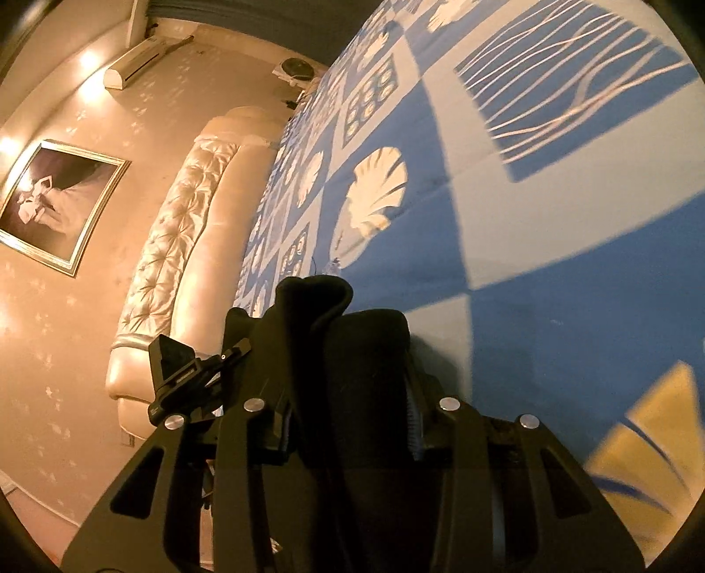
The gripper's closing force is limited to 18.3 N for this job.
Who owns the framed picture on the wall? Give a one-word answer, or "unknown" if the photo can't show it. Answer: Unknown
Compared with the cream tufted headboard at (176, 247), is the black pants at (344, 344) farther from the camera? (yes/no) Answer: No.
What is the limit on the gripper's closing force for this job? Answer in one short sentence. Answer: The closing force is limited to 18.3 N.
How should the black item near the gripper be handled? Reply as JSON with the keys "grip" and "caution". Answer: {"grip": "pinch a fold of the fabric gently but securely", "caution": "lift slowly so it does not snag or drag"}
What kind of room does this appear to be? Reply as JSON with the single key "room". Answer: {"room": "bedroom"}
